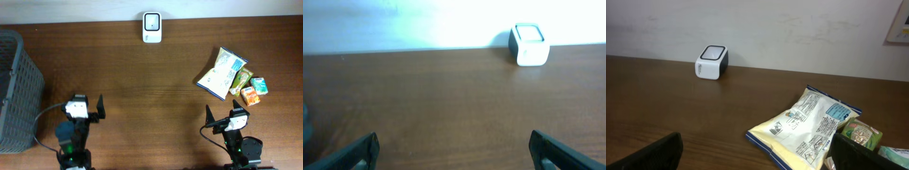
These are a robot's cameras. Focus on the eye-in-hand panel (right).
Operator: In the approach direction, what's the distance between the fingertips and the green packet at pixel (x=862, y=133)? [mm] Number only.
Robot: 126
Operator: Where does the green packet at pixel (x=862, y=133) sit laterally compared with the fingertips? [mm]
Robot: right 176
